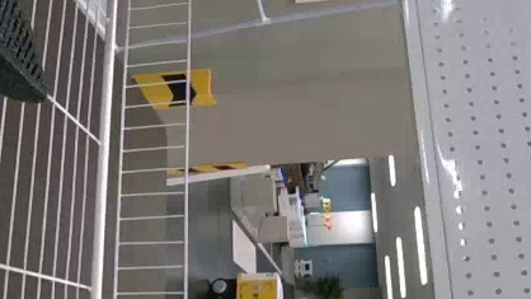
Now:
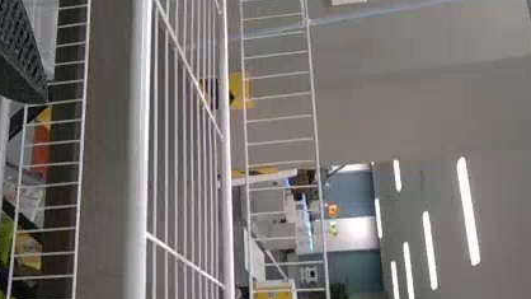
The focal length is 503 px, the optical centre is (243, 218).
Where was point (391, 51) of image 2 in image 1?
[388, 46]
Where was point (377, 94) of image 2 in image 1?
[373, 89]
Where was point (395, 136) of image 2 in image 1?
[390, 132]
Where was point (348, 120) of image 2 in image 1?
[343, 114]
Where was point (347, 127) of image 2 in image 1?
[342, 122]
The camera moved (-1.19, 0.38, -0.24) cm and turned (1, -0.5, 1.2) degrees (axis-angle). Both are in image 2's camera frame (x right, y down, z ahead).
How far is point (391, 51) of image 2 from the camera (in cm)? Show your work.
Match in image 1: (388, 46)
Lens distortion: small
Without the rotation = (388, 46) rotated by (-1, 0.5, -1.2) degrees = (388, 52)
Shift in x = 388 − 391 = -3 px, too small to triangulate
Depth by eye ≈ 161.2 cm
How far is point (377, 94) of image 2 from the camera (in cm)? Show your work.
Match in image 1: (373, 89)
Lens distortion: small
Without the rotation = (373, 89) rotated by (-1, 0.5, -1.2) degrees = (374, 95)
Shift in x = 374 − 377 = -3 px, too small to triangulate
Depth by eye ≈ 172.5 cm
